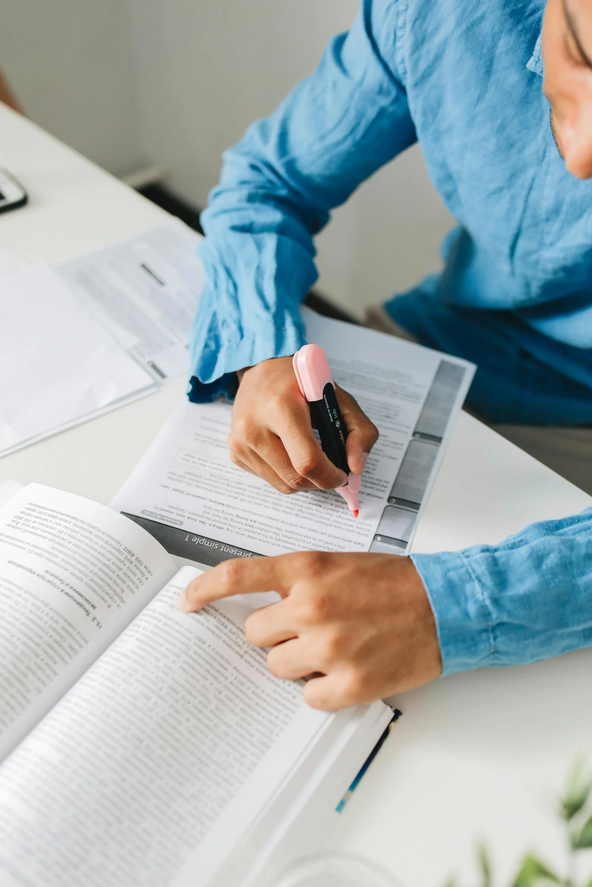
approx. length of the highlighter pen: 11.8 centimeters
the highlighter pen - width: 1.9 centimeters
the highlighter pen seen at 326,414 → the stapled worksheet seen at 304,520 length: 7.1 centimeters
